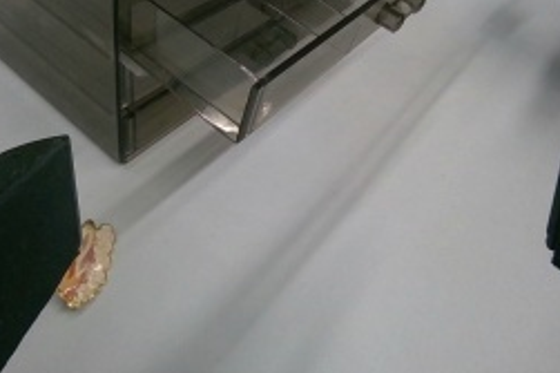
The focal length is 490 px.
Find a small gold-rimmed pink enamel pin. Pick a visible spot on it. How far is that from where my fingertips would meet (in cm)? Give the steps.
Where the fingertips would meet: pixel (311, 153), depth ≈ 11.4 cm
Small gold-rimmed pink enamel pin: pixel (88, 273), depth ≈ 20.3 cm
Ahead = object depth - fingertip depth = 20.3 - 11.4 = 8.9 cm
Right of the fingertips ≈ -8.6 cm
Down from the fingertips ≈ 5.7 cm
Distance = √(ahead² + right² + down²) = √(8.9² + (-8.6)² + 5.7²) = 13.6 cm
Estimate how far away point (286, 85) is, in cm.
18.1
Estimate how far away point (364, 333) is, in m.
0.215
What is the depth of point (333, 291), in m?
0.226
